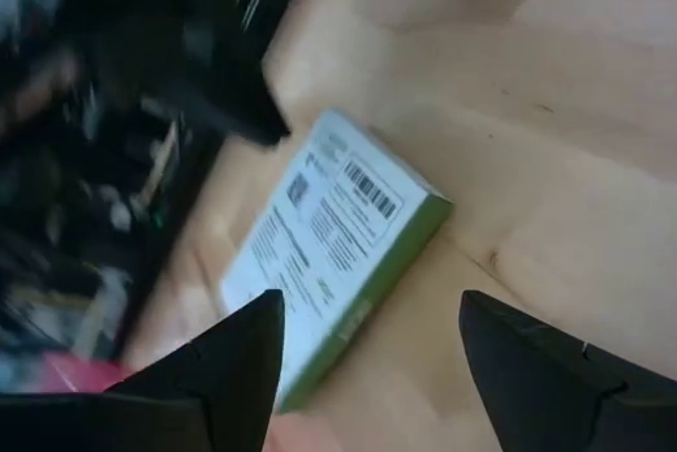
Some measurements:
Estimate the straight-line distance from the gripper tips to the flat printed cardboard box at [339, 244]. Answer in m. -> 0.060
